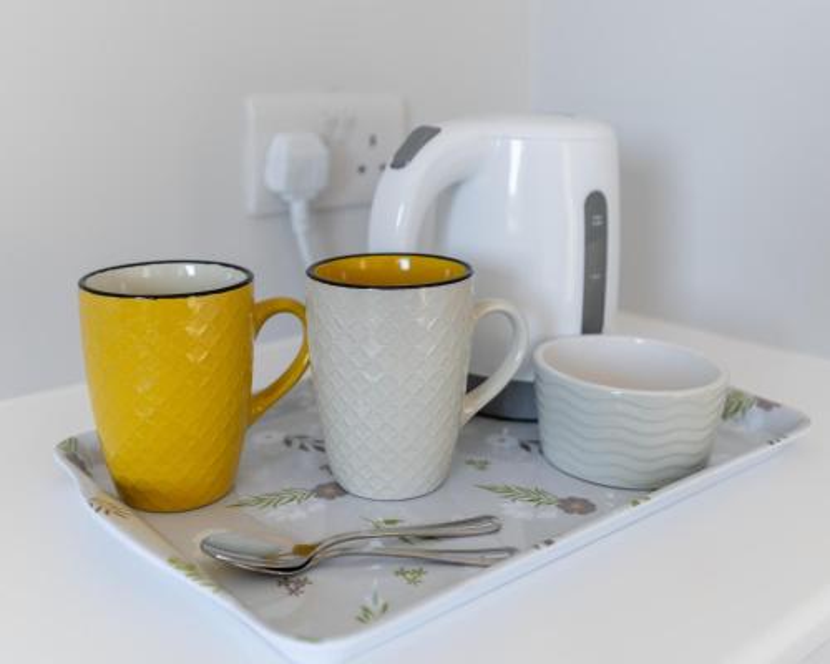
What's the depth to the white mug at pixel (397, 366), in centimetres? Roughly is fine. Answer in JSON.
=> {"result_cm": 65}
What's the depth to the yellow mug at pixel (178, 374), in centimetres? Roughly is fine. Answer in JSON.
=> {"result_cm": 64}
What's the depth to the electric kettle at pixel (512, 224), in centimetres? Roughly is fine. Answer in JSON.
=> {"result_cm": 77}
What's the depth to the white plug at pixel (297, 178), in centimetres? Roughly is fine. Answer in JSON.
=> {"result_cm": 91}
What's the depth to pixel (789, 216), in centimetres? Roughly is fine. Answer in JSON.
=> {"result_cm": 94}
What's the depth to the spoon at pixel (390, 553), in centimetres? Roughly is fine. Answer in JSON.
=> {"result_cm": 61}
